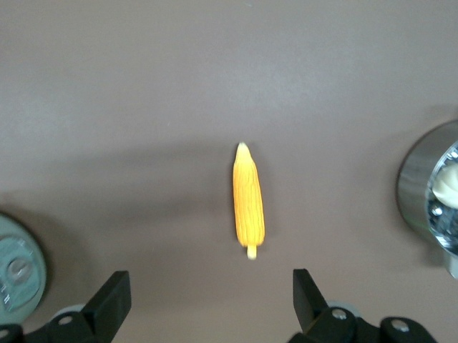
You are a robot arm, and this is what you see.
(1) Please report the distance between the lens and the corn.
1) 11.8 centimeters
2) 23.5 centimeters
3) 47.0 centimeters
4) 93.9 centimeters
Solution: 3
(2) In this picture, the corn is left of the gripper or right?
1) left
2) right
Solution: 2
